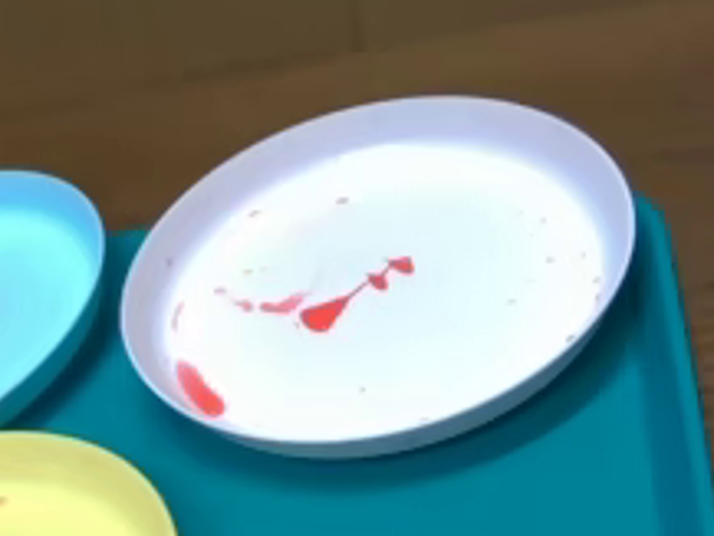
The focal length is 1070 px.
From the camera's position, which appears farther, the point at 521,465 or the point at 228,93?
the point at 228,93

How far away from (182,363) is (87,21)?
1.132 ft

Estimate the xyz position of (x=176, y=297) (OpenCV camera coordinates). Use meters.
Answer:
(-0.072, 0.012, 0.415)

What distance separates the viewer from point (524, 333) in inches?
14.32

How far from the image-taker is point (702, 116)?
18.76 inches

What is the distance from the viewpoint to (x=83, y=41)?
663mm

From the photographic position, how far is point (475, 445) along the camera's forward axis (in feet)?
1.110

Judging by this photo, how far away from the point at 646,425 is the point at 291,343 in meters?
0.122

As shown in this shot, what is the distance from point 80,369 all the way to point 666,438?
21.5 cm

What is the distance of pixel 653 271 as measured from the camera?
37.9 cm

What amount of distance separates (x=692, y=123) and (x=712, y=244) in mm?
89

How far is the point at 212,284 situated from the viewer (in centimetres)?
42.2

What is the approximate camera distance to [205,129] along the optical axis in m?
0.582

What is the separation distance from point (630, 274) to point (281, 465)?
0.447ft

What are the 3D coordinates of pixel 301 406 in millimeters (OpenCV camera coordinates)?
(-20, 47, 360)

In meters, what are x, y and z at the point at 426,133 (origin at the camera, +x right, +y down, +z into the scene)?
(0.026, -0.055, 0.456)

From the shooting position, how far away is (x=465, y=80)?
0.557 meters

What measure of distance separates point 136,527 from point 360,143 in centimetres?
20.5

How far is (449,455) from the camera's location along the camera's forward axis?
0.336 metres
